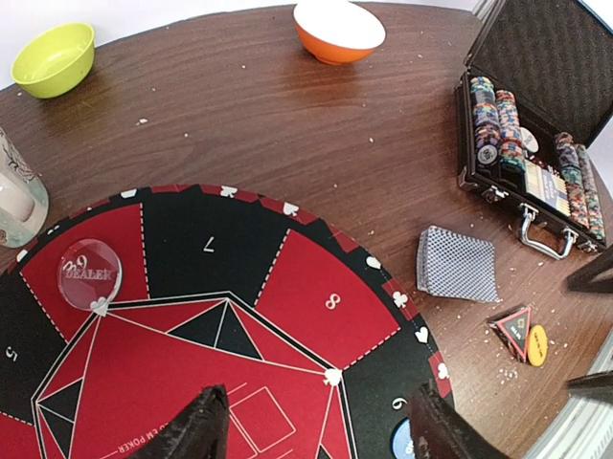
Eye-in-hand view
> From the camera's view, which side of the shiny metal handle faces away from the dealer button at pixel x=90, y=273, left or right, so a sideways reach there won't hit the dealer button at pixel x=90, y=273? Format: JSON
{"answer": "right"}
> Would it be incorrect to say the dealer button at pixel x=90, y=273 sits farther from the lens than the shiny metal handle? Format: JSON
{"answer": "yes"}
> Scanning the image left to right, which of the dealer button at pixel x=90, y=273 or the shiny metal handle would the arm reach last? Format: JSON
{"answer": "the shiny metal handle"}
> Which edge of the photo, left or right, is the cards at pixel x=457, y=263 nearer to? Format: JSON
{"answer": "right"}
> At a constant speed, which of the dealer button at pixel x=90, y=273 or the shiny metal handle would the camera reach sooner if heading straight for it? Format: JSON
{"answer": "the dealer button"}
